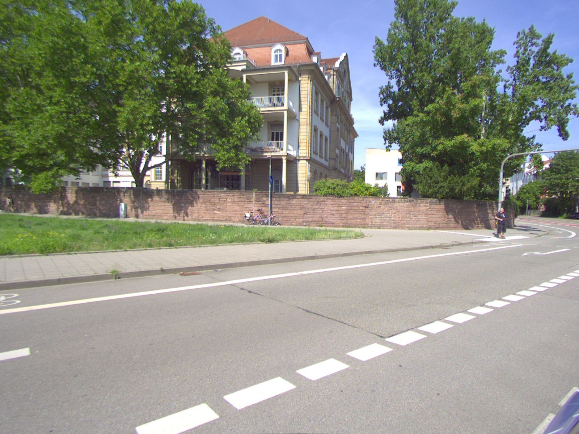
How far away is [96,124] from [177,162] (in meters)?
15.1

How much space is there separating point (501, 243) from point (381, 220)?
8.91 meters

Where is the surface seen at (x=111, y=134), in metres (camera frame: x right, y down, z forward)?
(-12.70, -5.71, 26.04)

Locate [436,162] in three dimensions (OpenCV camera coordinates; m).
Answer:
(11.50, -4.14, 27.74)

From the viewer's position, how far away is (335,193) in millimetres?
25147

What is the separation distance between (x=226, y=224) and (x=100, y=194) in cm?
1346

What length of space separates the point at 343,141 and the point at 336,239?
41069mm

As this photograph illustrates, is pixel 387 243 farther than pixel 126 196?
No

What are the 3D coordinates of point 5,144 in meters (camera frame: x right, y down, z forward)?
(-22.64, -5.57, 29.27)

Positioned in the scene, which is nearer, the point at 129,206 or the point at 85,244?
the point at 85,244

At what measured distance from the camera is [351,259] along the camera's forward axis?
11.4m

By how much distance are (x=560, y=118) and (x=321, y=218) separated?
60.7 feet

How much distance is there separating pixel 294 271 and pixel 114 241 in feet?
22.2

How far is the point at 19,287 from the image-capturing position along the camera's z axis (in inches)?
269

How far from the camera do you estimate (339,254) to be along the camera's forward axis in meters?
12.2

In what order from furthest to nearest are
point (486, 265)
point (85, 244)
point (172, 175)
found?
point (172, 175) > point (85, 244) > point (486, 265)

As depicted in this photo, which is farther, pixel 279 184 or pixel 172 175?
pixel 172 175

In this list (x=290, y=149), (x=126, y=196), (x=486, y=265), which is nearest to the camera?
(x=486, y=265)

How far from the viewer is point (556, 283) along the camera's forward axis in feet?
25.6

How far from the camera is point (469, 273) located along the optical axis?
354 inches

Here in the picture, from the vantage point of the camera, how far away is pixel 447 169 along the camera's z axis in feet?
85.3

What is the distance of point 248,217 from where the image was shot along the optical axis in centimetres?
2465

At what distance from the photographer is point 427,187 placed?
26.7 metres
